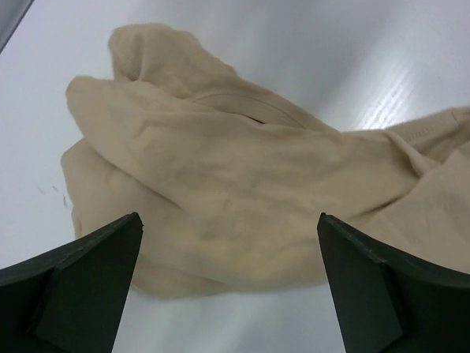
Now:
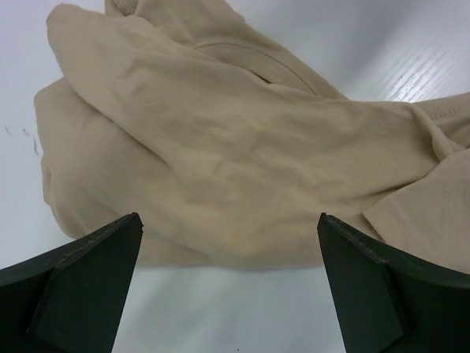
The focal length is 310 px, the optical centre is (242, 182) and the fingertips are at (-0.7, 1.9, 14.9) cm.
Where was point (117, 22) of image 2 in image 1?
[125, 87]
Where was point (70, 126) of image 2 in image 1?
[94, 181]
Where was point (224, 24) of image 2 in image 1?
[216, 78]
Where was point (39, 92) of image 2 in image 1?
[64, 153]
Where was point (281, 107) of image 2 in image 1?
[274, 144]
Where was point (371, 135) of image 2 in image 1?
[357, 160]
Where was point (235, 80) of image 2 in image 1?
[231, 126]
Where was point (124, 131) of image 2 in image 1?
[140, 183]
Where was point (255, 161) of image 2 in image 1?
[256, 195]
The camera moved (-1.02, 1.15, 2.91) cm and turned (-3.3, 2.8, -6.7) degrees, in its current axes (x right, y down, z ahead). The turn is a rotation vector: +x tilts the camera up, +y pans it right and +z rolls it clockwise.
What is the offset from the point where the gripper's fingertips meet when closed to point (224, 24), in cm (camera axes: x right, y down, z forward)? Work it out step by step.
Same point in image 1: (216, 78)
Lens distortion: small
Corrected for the turn = (216, 78) rotated by (3.3, -2.8, 6.7) degrees = (214, 54)
Shift in y = 54 - 24 = 30 px
Pixels from centre = 54 - 182 = -128 px
Depth = (focal length × move down - pixels from centre × move ahead) / shift = (310 × 1.15 - (-128) × 2.91) / 30 = (356.5 - (-372.48)) / 30 = 728.98 / 30 = 24.3 cm
Right of the camera = (x - centre x) × depth / focal length = (224 - 242) × 24.3 / 310 = -1.4 cm
Down from the camera = (y - centre y) × depth / focal length = (24 - 182) × 24.3 / 310 = -12.4 cm
Offset = (right, down, depth) - fingertips = (-1.4, -12.4, 24.3) - (-0.7, 1.9, 14.9) = (-0.7, -14.3, 9.4) cm
Is that point where the fingertips would close? no
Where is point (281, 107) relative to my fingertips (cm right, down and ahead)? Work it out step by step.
Same point in image 1: (274, 144)
Lens distortion: small
Corrected for the turn = (274, 144) rotated by (3.3, -2.8, 6.7) degrees = (264, 129)
Shift in y = 129 - 107 = 22 px
Pixels from centre = 129 - 182 = -53 px
Depth = (focal length × move down - pixels from centre × move ahead) / shift = (310 × 1.15 - (-53) × 2.91) / 22 = (356.5 - (-154.23)) / 22 = 510.73 / 22 = 23.2 cm
Right of the camera = (x - centre x) × depth / focal length = (281 - 242) × 23.2 / 310 = 2.9 cm
Down from the camera = (y - centre y) × depth / focal length = (107 - 182) × 23.2 / 310 = -5.6 cm
Offset = (right, down, depth) - fingertips = (2.9, -5.6, 23.2) - (-0.7, 1.9, 14.9) = (3.6, -7.5, 8.3) cm
Is that point where the fingertips would close? no
